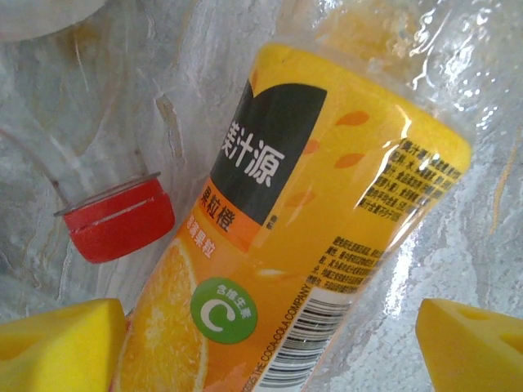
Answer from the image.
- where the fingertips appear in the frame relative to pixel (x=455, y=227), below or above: below
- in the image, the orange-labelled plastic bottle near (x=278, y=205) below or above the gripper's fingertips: above
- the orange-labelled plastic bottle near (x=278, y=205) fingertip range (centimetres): 4.2
